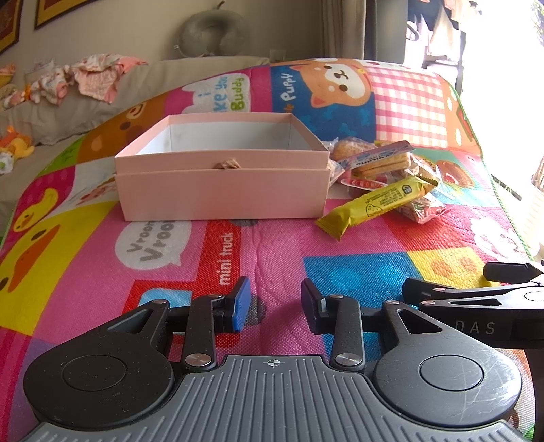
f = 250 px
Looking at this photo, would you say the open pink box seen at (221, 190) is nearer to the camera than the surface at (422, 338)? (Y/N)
N
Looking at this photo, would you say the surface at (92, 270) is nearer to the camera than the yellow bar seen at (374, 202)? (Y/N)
Y
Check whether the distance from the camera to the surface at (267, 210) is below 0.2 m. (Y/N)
N
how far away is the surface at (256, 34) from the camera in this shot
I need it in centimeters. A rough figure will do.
99 cm, roughly.
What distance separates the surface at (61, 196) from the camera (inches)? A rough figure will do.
The camera is 14 in from the surface at (61, 196).
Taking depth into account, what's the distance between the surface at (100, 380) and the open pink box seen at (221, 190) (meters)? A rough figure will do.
About 0.19 m.
